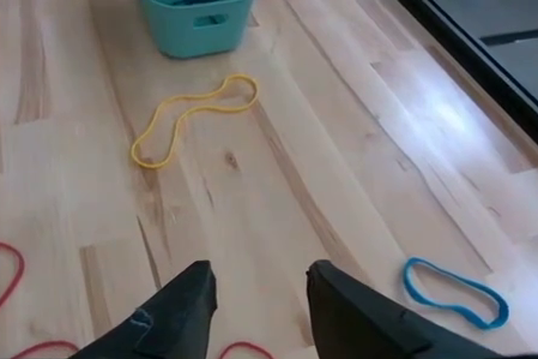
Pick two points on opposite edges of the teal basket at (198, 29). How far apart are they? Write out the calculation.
Real size ≈ 8.8 cm
Edge pixels: (150, 29), (245, 29)
Size in the image = 245 − 150 = 95 px
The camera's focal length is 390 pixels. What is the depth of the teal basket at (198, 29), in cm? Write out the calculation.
Distance from the camera = focal length × real size / size in the image = 390 × 8.8 / 95 = 36.1 cm
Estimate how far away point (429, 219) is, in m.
0.300
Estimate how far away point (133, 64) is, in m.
0.369
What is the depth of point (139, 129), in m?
0.327
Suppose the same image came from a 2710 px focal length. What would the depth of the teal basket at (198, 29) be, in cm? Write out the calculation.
Distance from the camera = focal length × real size / size in the image = 2710 × 8.8 / 95 = 251.0 cm
